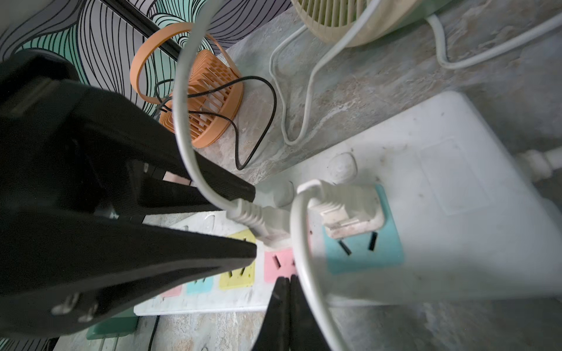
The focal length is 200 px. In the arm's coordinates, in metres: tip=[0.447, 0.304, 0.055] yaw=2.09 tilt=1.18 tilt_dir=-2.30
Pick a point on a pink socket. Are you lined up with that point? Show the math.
Pink socket: pixel (277, 266)
Going straight down, the gripper lands at: (330, 293)
Offset right in the picture ≈ -0.013 m
Offset up in the picture ≈ 0.011 m
Picture right, in the arm's axes = (cos(yaw), sin(yaw)) = (cos(2.09), sin(2.09)) = (-0.496, 0.868)
Picture up, in the arm's axes = (-sin(yaw), cos(yaw)) = (-0.868, -0.496)
Move = offset right × picture right + offset up × picture up = -0.013 × (-0.496, 0.868) + 0.011 × (-0.868, -0.496) = (-0.003, -0.017) m
New position = tip + move = (0.447, 0.304) + (-0.003, -0.017) = (0.444, 0.287) m
Distance to move = √((-0.003)² + (-0.017)²) = 0.017 m
Lined up (within 0.02 m)? 0.017 < 0.02, so yes
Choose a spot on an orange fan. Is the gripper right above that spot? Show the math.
Orange fan: pixel (210, 96)
Going straight down, the gripper lands at: (330, 293)
Offset right in the picture ≈ -0.130 m
Offset up in the picture ≈ 0.234 m
Picture right, in the arm's axes = (cos(yaw), sin(yaw)) = (cos(2.09), sin(2.09)) = (-0.496, 0.868)
Picture up, in the arm's axes = (-sin(yaw), cos(yaw)) = (-0.868, -0.496)
Move = offset right × picture right + offset up × picture up = -0.130 × (-0.496, 0.868) + 0.234 × (-0.868, -0.496) = (-0.139, -0.229) m
New position = tip + move = (0.447, 0.304) + (-0.139, -0.229) = (0.308, 0.075) m
Distance to move = √((-0.139)² + (-0.229)²) = 0.268 m
Lined up (within 0.02 m)? 0.268 ≥ 0.02, so no
